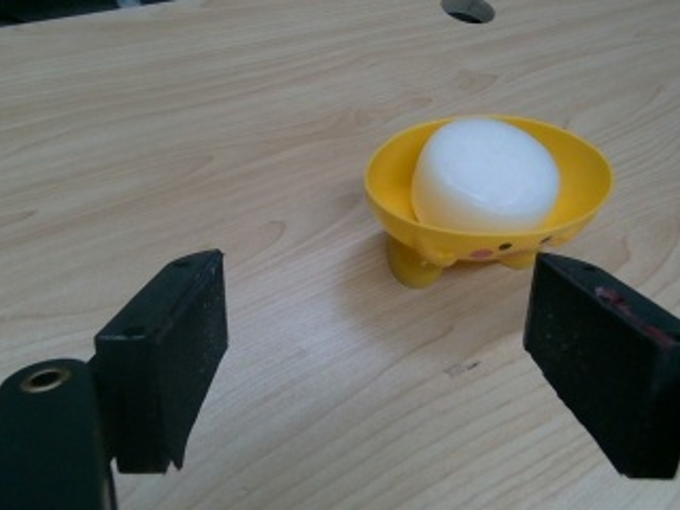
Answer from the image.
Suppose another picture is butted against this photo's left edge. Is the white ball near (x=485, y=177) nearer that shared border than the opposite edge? no
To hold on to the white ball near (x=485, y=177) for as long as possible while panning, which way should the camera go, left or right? right
